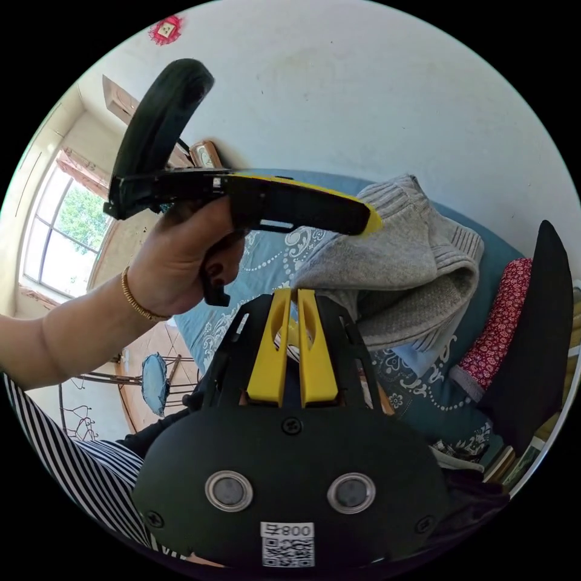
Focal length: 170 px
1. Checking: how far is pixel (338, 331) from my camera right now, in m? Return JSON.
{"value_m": 0.084}
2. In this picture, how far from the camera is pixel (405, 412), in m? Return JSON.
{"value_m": 0.300}
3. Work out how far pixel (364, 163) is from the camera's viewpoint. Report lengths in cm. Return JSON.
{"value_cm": 47.3}
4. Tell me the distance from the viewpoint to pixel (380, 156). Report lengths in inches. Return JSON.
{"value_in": 15.7}
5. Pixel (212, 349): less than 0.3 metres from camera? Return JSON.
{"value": false}
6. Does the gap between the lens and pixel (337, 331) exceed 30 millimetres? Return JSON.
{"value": true}
